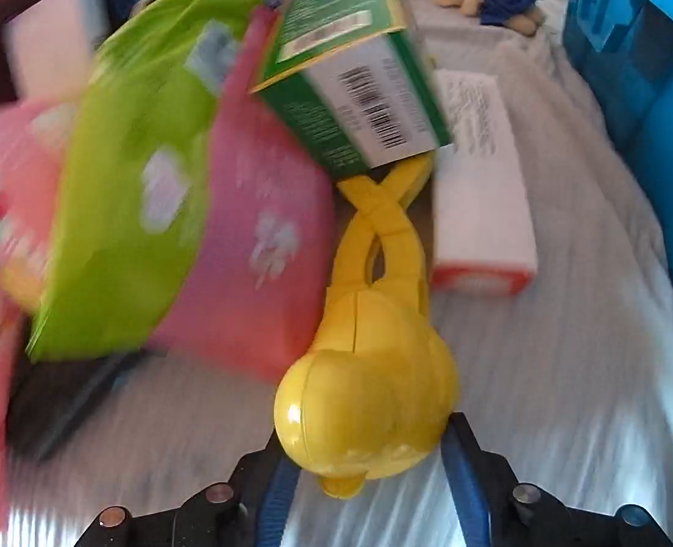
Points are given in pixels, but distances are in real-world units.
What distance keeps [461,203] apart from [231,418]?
0.353 feet

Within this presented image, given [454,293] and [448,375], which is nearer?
[448,375]

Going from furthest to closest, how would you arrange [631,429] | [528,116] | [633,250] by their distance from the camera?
[528,116]
[633,250]
[631,429]

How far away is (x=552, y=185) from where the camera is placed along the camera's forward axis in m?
0.141

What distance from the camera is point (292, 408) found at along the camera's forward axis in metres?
0.078

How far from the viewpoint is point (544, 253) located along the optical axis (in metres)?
0.127

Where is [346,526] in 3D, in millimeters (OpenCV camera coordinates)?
(1, 75, 94)

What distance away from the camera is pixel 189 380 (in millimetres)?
123

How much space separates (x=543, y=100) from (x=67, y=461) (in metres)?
0.282

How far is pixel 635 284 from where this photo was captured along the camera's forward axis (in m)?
0.115

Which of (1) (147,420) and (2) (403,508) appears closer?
(2) (403,508)

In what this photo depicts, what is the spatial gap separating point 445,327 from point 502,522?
0.068 meters

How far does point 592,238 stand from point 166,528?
6.77 inches

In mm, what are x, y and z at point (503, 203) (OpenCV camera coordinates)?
(59, -27, 124)

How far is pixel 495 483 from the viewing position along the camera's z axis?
7.1cm

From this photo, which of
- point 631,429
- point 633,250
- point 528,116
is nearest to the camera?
point 631,429

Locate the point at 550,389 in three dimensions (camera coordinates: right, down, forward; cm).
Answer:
(6.9, 3.6, 10.4)

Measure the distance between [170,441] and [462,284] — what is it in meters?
0.115

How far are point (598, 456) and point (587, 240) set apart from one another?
8.4 cm

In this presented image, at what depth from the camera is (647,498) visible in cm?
7.9

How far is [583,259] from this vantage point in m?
0.123

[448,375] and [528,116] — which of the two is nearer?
[448,375]

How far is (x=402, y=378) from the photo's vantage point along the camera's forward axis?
0.298 feet
